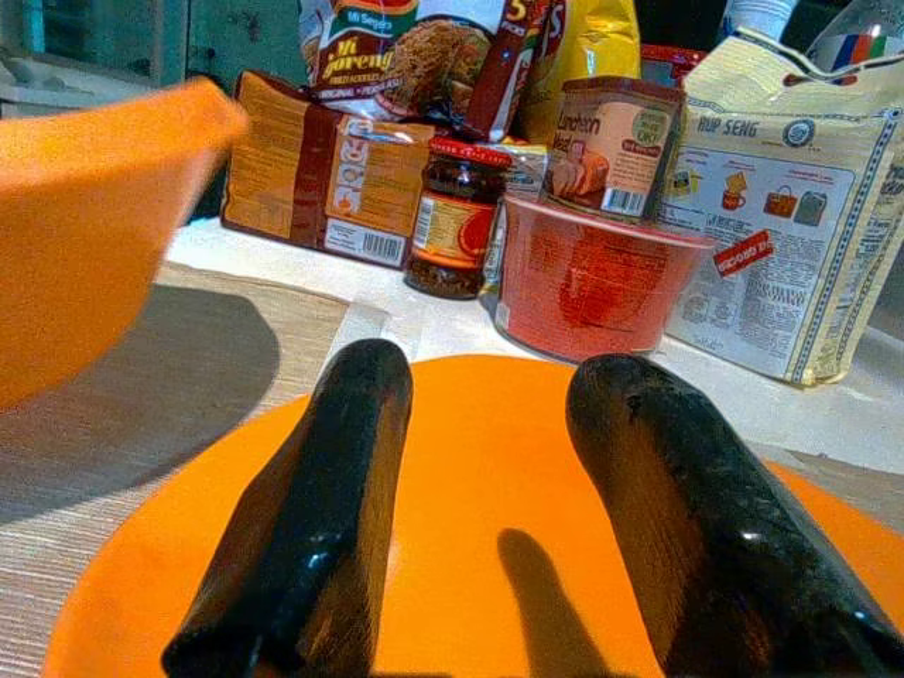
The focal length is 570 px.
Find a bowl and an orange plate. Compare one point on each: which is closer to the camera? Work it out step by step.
Bowl: at (591, 283), depth ~ 30.9 cm
Orange plate: at (506, 585), depth ~ 14.1 cm
Depths: 14.1 < 30.9
Closer to the camera: orange plate
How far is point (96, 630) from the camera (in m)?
0.094
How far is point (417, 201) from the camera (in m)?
0.442
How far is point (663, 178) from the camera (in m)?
0.422
